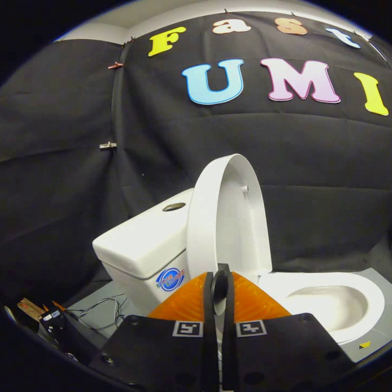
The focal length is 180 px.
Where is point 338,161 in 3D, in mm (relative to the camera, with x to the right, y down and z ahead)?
(620, -191, 593)

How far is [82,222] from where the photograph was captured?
2.673 ft

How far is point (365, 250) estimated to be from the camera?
0.663 meters

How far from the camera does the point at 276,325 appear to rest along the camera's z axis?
56 millimetres

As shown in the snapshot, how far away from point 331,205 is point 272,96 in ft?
2.109

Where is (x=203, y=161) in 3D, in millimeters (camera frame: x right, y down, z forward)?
(33, -182, 803)

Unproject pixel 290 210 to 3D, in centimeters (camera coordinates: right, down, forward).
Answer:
(43.7, 7.5, 74.1)

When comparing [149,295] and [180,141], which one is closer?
[149,295]

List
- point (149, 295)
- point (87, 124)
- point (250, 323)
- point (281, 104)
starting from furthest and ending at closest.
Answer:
point (87, 124)
point (281, 104)
point (149, 295)
point (250, 323)

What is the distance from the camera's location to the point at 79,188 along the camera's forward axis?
0.775 m

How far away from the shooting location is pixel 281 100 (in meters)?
0.610

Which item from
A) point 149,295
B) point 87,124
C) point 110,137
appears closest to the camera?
point 149,295

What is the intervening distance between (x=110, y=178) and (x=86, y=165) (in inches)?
6.70

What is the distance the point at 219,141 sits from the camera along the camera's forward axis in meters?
0.755

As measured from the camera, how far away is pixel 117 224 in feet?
3.160

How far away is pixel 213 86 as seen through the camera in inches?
27.31

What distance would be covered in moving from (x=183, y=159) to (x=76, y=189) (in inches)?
22.71

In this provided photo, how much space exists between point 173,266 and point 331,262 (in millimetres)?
1025

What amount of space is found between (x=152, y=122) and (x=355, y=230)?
49.93 inches

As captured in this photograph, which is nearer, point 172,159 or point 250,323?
point 250,323

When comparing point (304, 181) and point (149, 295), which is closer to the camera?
point (149, 295)

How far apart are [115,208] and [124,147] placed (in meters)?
0.394

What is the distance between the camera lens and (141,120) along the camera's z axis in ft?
2.784
